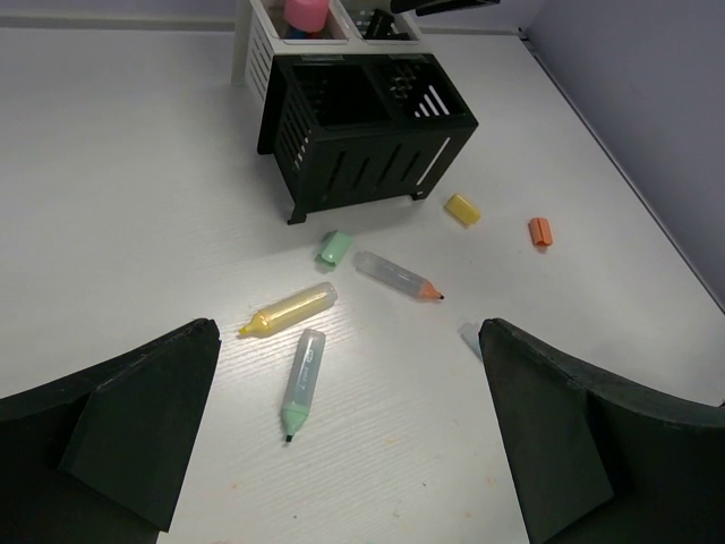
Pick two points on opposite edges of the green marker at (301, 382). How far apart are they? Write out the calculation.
Real size ≈ 10.3 cm
Endpoints: (288, 442), (314, 329)
Apparent size = √((314 − 288)² + (442 − 329)²) = 116 px
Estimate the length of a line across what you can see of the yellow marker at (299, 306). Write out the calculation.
Real size ≈ 10.1 cm
Endpoints: (240, 334), (335, 291)
Apparent size = √((335 − 240)² + (334 − 291)²) = 104 px
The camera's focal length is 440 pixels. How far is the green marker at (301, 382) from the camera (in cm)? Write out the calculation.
Depth = focal length × real size / apparent size = 440 × 10.3 / 116 = 39.1 cm
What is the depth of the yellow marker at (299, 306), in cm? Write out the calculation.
Depth = focal length × real size / apparent size = 440 × 10.1 / 104 = 42.7 cm
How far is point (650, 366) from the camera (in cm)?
55.9
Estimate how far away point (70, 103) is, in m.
0.453
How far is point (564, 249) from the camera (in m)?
0.605
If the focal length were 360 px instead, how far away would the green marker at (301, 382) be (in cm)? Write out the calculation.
Depth = focal length × real size / apparent size = 360 × 10.3 / 116 = 32.0 cm
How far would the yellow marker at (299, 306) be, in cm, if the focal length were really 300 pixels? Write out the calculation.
Depth = focal length × real size / apparent size = 300 × 10.1 / 104 = 29.1 cm
